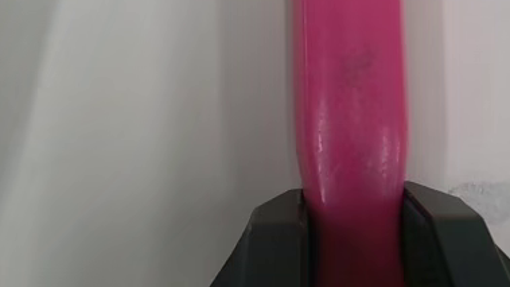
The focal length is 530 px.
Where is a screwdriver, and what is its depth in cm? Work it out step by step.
Position in the image: (350, 99)
Opposite edges: (299, 159), (405, 154)
Size in pixels = √((405 − 299)² + (159 − 154)²) = 106 px
Real size ≈ 1.8 cm
Distance = focal length × real size ÷ size in pixels = 530 × 1.8 ÷ 106 = 9.0 cm
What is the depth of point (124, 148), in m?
0.105
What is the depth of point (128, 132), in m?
0.106
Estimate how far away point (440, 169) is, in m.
0.106
